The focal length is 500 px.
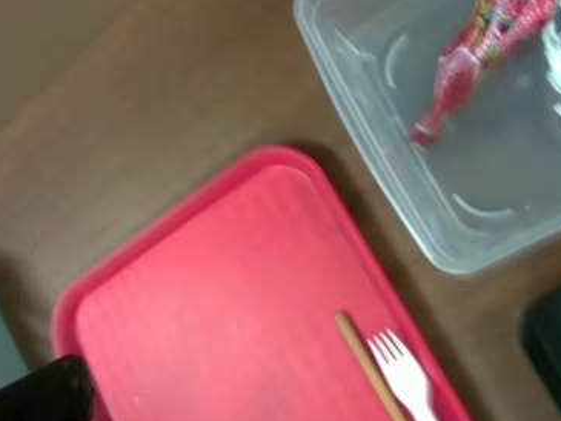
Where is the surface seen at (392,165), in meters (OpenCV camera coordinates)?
(0.060, -0.024, 0.260)

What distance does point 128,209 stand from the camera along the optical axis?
465 mm

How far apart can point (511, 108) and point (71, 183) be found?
1.300 feet

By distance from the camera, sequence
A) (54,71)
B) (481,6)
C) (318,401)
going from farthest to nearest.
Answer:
(54,71)
(318,401)
(481,6)

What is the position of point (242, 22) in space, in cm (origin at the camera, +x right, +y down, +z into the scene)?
(-3.1, -15.8, 41.9)

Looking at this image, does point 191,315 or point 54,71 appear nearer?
point 191,315

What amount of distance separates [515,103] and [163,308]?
0.33 metres

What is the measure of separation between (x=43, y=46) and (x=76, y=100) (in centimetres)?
5.4

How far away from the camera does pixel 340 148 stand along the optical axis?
0.38m

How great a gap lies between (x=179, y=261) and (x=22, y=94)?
24.1cm

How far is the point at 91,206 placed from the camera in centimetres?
48.4

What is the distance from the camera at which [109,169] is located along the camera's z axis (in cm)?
47.6

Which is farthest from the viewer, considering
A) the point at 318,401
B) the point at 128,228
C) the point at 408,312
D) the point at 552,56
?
the point at 128,228

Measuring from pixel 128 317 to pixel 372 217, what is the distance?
0.24 meters

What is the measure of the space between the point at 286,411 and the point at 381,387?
82 millimetres

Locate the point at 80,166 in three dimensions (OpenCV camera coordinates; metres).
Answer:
(-0.187, -0.042, 0.491)

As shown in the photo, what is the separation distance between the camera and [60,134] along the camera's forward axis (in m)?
0.50

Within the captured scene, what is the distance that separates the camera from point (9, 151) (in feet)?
1.75

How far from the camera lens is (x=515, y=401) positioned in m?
0.32

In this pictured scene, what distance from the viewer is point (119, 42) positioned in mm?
475

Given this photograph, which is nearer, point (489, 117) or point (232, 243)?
point (489, 117)

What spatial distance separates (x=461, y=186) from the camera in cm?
33.5

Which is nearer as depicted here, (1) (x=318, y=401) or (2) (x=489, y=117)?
(2) (x=489, y=117)
